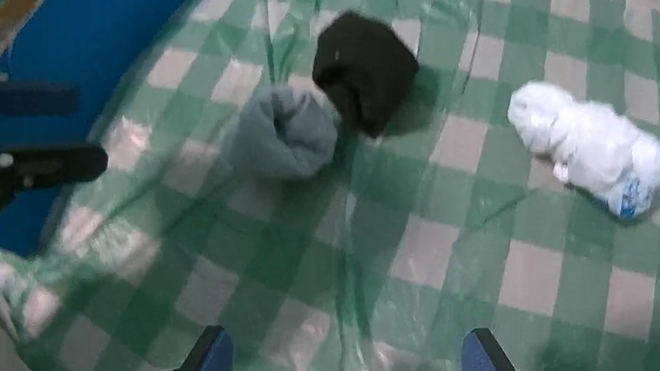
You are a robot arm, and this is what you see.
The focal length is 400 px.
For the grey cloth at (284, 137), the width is 5 cm.
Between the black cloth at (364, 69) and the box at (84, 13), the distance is 23 cm.
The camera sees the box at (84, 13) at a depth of 23 cm.
